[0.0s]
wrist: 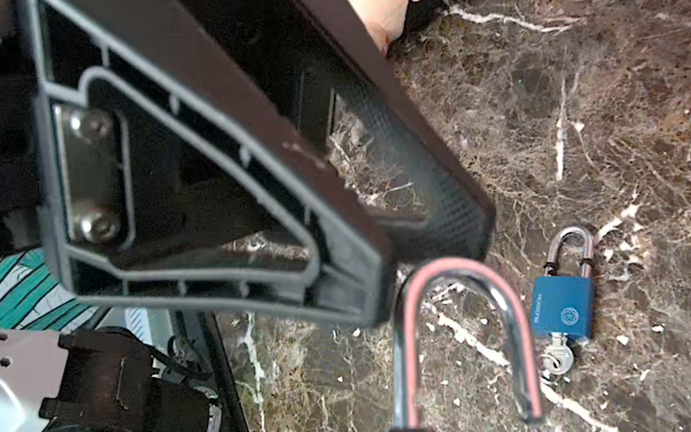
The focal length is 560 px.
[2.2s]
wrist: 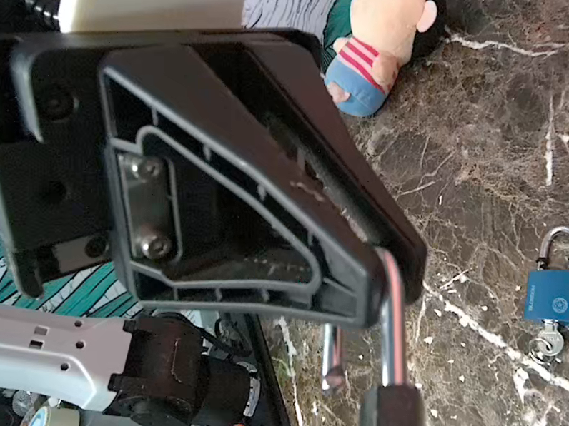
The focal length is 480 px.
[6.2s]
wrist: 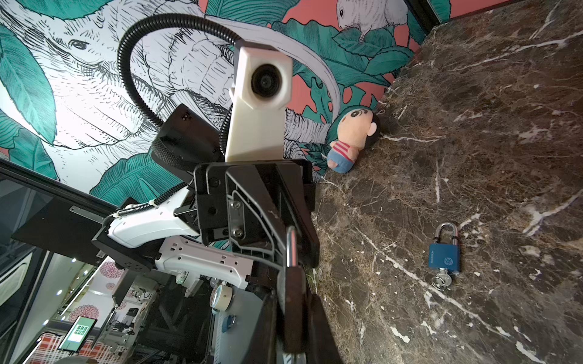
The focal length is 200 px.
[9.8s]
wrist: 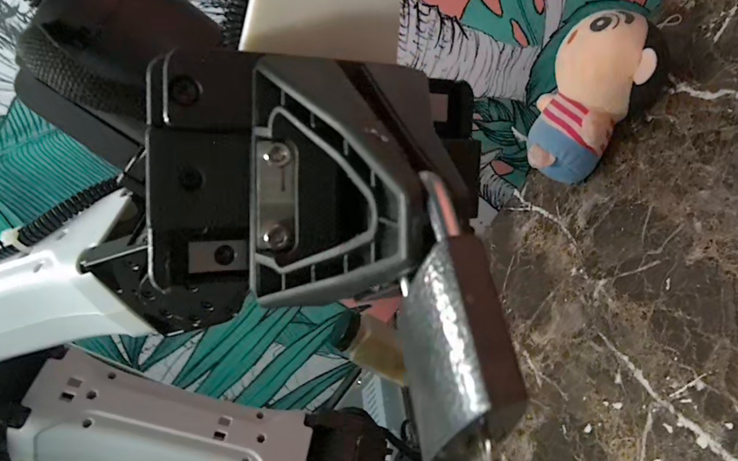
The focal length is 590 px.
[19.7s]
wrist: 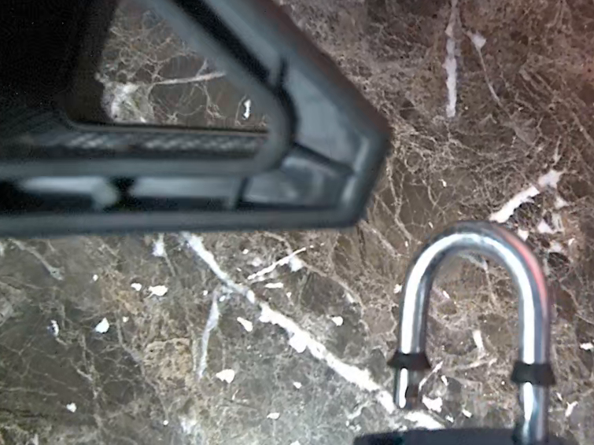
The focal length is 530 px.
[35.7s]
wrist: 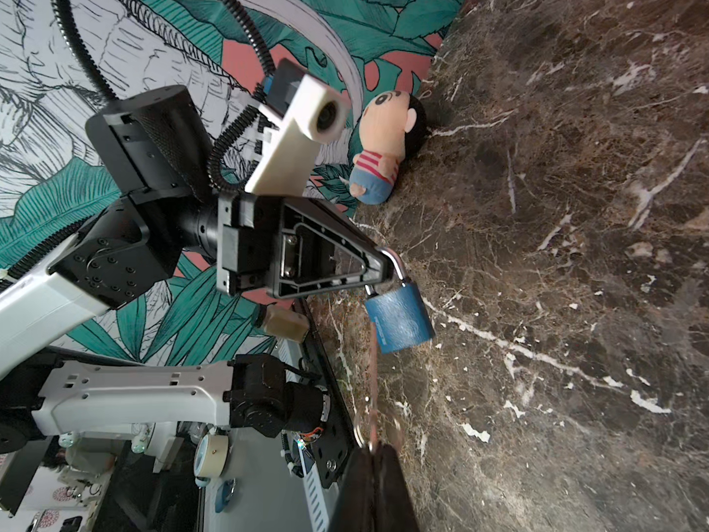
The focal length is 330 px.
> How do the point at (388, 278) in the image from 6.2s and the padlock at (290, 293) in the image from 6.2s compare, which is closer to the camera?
padlock at (290, 293) in the image from 6.2s
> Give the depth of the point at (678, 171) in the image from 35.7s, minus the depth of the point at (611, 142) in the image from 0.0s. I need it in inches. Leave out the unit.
-5.2
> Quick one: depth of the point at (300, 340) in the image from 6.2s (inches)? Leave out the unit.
2.9
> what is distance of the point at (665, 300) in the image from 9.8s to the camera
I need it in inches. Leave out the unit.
16.9
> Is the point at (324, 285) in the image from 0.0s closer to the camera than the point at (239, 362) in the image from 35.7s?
Yes.
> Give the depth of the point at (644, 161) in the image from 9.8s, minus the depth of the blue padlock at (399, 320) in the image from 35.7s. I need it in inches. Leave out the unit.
12.6
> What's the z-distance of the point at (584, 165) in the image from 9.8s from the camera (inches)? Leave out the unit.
22.2
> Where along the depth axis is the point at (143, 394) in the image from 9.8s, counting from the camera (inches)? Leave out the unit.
19.0
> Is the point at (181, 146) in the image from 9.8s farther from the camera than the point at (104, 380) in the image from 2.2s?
No.
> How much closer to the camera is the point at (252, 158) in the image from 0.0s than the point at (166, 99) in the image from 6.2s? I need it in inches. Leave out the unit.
18.9
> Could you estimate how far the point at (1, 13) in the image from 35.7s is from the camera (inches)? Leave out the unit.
18.7
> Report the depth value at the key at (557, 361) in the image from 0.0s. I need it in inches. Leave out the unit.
12.8
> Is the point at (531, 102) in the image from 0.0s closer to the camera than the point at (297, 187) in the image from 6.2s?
No.
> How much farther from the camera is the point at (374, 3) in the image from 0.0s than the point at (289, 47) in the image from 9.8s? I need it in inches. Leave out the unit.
13.7
